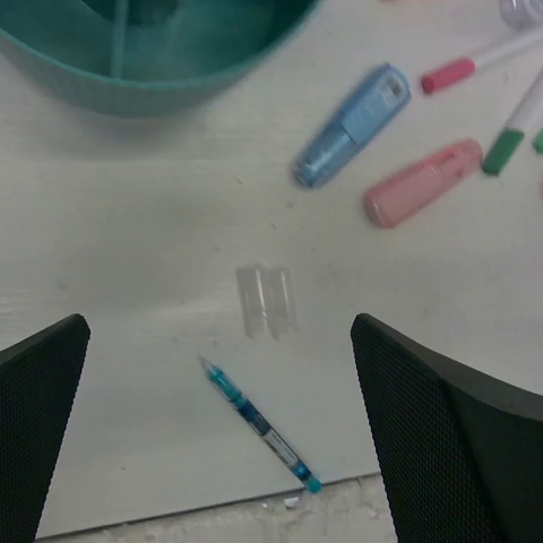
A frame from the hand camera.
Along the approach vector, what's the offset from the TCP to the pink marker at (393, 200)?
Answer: Approximately 13 centimetres.
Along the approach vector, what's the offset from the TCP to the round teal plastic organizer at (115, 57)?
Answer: Approximately 13 centimetres.
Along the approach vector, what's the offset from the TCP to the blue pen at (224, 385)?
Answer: Approximately 4 centimetres.
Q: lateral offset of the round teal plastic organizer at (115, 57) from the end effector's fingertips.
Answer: 5 centimetres left.
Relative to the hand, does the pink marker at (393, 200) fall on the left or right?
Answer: Right.
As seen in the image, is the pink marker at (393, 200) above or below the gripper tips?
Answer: Above.
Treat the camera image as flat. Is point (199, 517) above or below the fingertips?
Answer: Below.
